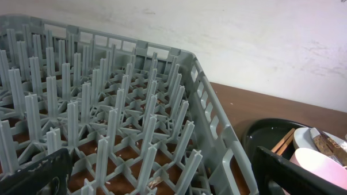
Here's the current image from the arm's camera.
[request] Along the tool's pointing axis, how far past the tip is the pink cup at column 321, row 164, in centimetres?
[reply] 12.9 cm ahead.
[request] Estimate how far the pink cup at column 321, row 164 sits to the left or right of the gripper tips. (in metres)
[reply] 0.235 m right, approximately.
